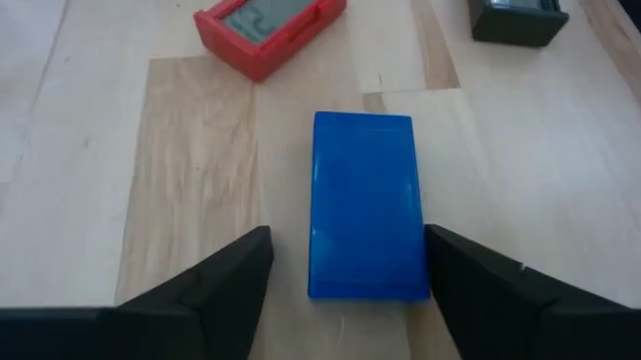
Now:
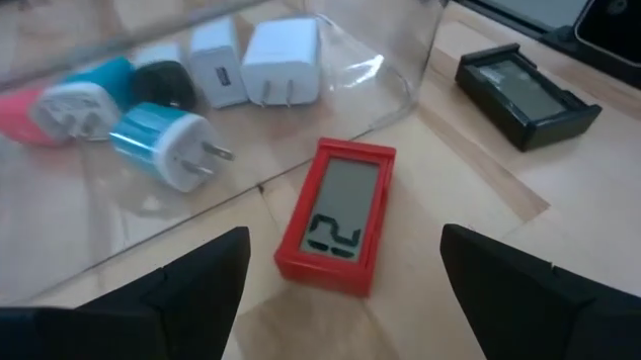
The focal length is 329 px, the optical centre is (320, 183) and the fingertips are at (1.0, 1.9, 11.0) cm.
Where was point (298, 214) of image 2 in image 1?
out of view
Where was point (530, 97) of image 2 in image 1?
out of view
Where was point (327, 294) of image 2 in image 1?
[232, 71]
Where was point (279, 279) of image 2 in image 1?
[203, 47]
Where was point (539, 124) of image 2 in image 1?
[498, 7]
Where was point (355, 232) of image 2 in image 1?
[271, 27]
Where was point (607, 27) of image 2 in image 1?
out of view
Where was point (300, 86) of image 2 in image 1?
out of view
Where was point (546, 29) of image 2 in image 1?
out of view
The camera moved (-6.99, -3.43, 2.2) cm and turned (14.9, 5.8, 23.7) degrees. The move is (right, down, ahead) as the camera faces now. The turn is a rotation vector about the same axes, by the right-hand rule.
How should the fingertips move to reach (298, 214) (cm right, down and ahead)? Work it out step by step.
Match in image 1: out of view, so can't triangulate
Depth: about 14.3 cm
Right of the camera = (x - centre x) * depth / focal length = (298 - 320) * 14.3 / 329 = -1.0 cm
Down from the camera = (y - centre y) * depth / focal length = (214 - 183) * 14.3 / 329 = 1.3 cm
From the fingertips = (right, down, depth) - fingertips = (-1.0, 1.3, 14.3) - (1.0, 1.9, 11.0) = (-2.0, -0.6, 3.3) cm
Between the fingers? no
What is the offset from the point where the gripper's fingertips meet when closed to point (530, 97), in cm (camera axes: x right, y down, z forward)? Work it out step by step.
Match in image 1: out of view, so can't triangulate
Depth: about 18.1 cm
Right of the camera: about 11.7 cm
Down from the camera: about -4.8 cm
From the fingertips = (right, down, depth) - fingertips = (11.7, -4.8, 18.1) - (1.0, 1.9, 11.0) = (10.7, -6.7, 7.1) cm
Between the fingers? no
